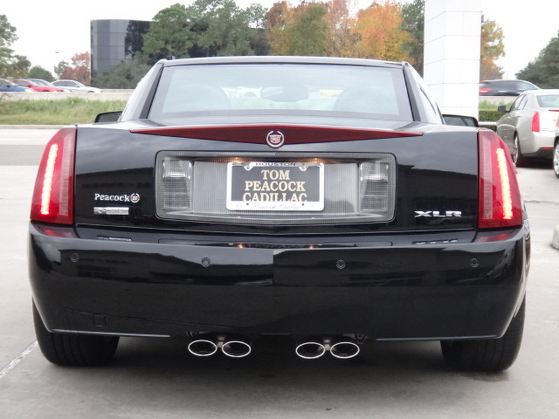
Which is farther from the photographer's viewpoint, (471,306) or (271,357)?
(271,357)

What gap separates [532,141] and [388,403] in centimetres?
1382

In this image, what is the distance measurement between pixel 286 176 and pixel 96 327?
921 millimetres

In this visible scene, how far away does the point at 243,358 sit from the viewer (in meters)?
4.43

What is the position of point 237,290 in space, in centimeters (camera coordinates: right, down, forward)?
(-15, 30, 343)

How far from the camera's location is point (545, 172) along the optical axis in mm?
16516

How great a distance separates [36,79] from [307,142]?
238ft

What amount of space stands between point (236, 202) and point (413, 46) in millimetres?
76625

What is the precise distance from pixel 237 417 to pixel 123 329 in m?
0.54

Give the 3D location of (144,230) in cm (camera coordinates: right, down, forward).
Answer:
(-51, 8, 358)

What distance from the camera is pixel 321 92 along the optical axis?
439 cm

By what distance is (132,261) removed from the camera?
3479mm

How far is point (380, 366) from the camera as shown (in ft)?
14.1

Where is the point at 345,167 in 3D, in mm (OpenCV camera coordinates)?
(250, -157, 3568)

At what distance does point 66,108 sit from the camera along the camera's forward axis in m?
41.8

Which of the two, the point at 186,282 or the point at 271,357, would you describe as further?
the point at 271,357

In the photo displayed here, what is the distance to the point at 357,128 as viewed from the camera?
11.9 feet

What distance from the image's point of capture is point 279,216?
139 inches

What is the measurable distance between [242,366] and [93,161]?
48.4 inches

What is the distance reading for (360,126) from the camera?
3.70 meters
